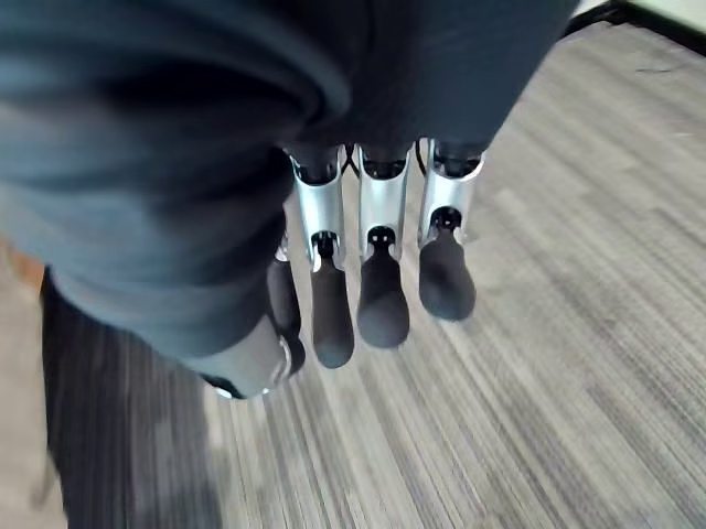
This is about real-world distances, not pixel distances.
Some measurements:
(1) Measure how far point 662,223 and point 259,351 are from each other.
Solution: 0.689 m
(2) Who is nearer to the camera, point 662,223 or point 178,263?
Solution: Point 178,263
(3) Now find how far point 178,263 is from point 501,315.
Solution: 0.564 m
(4) In terms of distance to the camera, which is greater: point 533,304 or point 659,457?
Solution: Point 533,304
(5) Depth estimate for point 259,351, please.
Solution: 0.112 m
